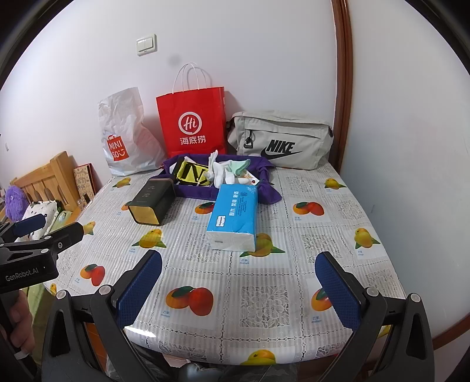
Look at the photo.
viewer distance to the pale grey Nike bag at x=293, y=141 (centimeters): 56
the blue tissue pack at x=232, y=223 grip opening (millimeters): 87
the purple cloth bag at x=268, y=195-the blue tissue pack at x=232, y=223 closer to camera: blue tissue pack
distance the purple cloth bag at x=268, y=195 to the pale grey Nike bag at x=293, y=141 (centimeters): 24
